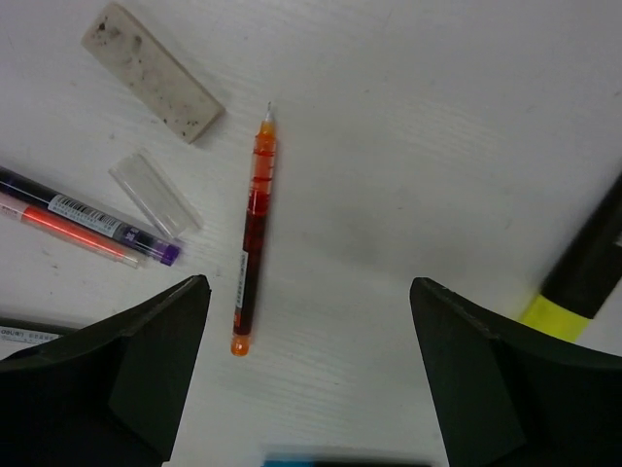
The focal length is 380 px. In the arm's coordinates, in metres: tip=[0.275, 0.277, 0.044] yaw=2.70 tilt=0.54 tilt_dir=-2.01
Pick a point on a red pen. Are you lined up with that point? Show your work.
Red pen: pixel (251, 263)
Spot straight below the gripper: (309, 253)
Offset right in the picture ≈ -0.026 m
Offset up in the picture ≈ -0.003 m
Picture right, in the arm's axes = (cos(yaw), sin(yaw)) = (cos(2.70), sin(2.70)) = (-0.904, 0.427)
Picture up, in the arm's axes = (-sin(yaw), cos(yaw)) = (-0.427, -0.904)
Move = offset right * picture right + offset up * picture up = -0.026 * (-0.904, 0.427) + (-0.003) * (-0.427, -0.904) = (0.025, -0.008) m
New position = tip + move = (0.275, 0.277) + (0.025, -0.008) = (0.300, 0.269) m
Length of the move = sqrt(0.025^2 + (-0.008)^2) = 0.026 m
Lined up (within 0.02 m)? 0.026 >= 0.02, so no
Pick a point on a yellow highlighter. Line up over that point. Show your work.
Yellow highlighter: pixel (583, 272)
Spot straight below the gripper: (309, 253)
Offset right in the picture ≈ 0.124 m
Offset up in the picture ≈ -0.007 m
Picture right, in the arm's axes = (cos(yaw), sin(yaw)) = (cos(2.70), sin(2.70)) = (-0.904, 0.427)
Picture up, in the arm's axes = (-sin(yaw), cos(yaw)) = (-0.427, -0.904)
Move = offset right * picture right + offset up * picture up = 0.124 * (-0.904, 0.427) + (-0.007) * (-0.427, -0.904) = (-0.109, 0.059) m
New position = tip + move = (0.275, 0.277) + (-0.109, 0.059) = (0.166, 0.336) m
Length of the move = sqrt((-0.109)^2 + 0.059^2) = 0.124 m
Lined up before moving (within 0.02 m)? 0.124 >= 0.02, so no
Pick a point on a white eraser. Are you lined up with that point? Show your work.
White eraser: pixel (152, 69)
Spot straight below the gripper: (309, 253)
Offset right in the picture ≈ -0.059 m
Offset up in the picture ≈ 0.080 m
Picture right, in the arm's axes = (cos(yaw), sin(yaw)) = (cos(2.70), sin(2.70)) = (-0.904, 0.427)
Picture up, in the arm's axes = (-sin(yaw), cos(yaw)) = (-0.427, -0.904)
Move = offset right * picture right + offset up * picture up = -0.059 * (-0.904, 0.427) + 0.080 * (-0.427, -0.904) = (0.019, -0.098) m
New position = tip + move = (0.275, 0.277) + (0.019, -0.098) = (0.294, 0.179) m
Length of the move = sqrt(0.019^2 + (-0.098)^2) = 0.100 m
Lined up (within 0.02 m)? 0.100 >= 0.02, so no
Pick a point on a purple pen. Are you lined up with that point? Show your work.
Purple pen: pixel (87, 219)
Spot straight below the gripper: (309, 253)
Offset right in the picture ≈ -0.099 m
Offset up in the picture ≈ 0.020 m
Picture right, in the arm's axes = (cos(yaw), sin(yaw)) = (cos(2.70), sin(2.70)) = (-0.904, 0.427)
Picture up, in the arm's axes = (-sin(yaw), cos(yaw)) = (-0.427, -0.904)
Move = offset right * picture right + offset up * picture up = -0.099 * (-0.904, 0.427) + 0.020 * (-0.427, -0.904) = (0.081, -0.060) m
New position = tip + move = (0.275, 0.277) + (0.081, -0.060) = (0.356, 0.217) m
Length of the move = sqrt(0.081^2 + (-0.060)^2) = 0.101 m
Lined up (within 0.02 m)? 0.101 >= 0.02, so no
